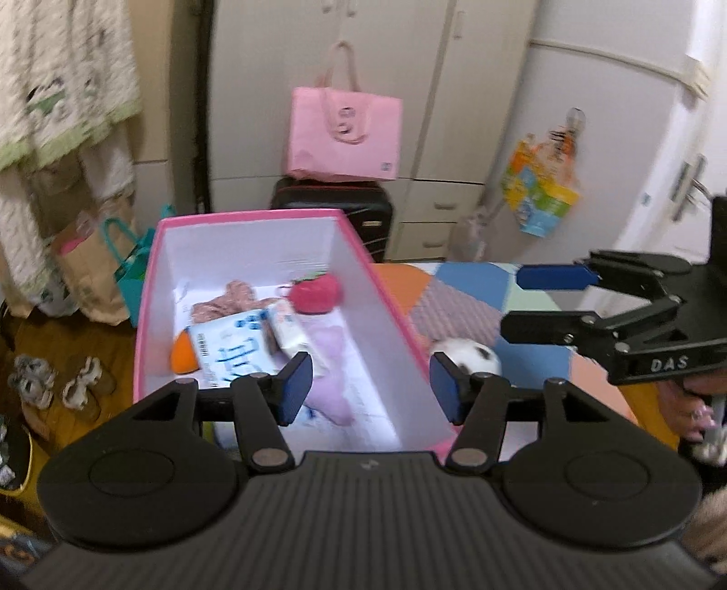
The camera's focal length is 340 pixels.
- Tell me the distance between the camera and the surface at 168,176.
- 1001 mm
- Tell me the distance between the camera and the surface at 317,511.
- 43 mm
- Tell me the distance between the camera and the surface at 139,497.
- 39 mm
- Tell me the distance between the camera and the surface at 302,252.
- 393 mm
